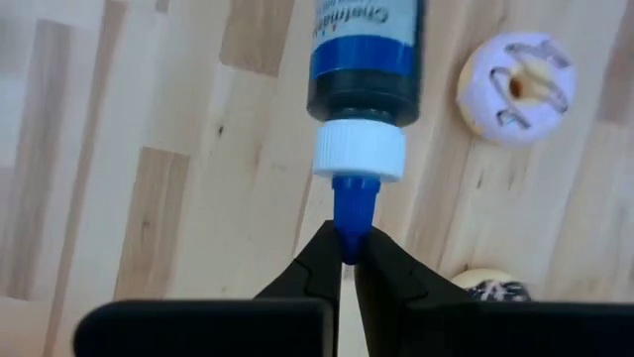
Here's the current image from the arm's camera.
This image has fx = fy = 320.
Sweeping the gripper from the image's right edge toward its left edge, which object does it meet first, the bottle at pixel (367, 59) or the white-iced donut? Answer: the white-iced donut
Swiping on a touchscreen showing this image from the bottle at pixel (367, 59) straight over to the white-iced donut, would the swipe go left or right? Answer: right
If a depth image from this camera shows near things brighter, would the bottle at pixel (367, 59) appear brighter than the white-iced donut? Answer: yes
